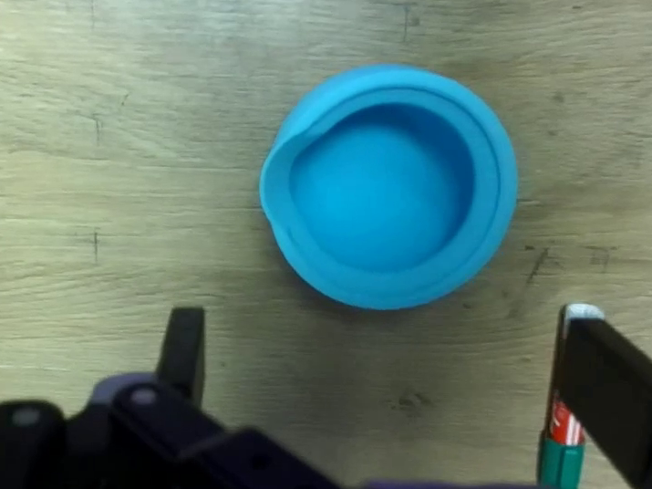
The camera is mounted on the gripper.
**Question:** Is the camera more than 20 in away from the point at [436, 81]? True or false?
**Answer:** false

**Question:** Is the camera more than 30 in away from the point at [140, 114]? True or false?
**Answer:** false

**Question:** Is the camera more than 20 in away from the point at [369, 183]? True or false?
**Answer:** false

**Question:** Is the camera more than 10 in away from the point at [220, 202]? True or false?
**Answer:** true

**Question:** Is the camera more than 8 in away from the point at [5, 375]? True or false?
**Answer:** true

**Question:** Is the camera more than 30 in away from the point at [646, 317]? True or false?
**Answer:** false

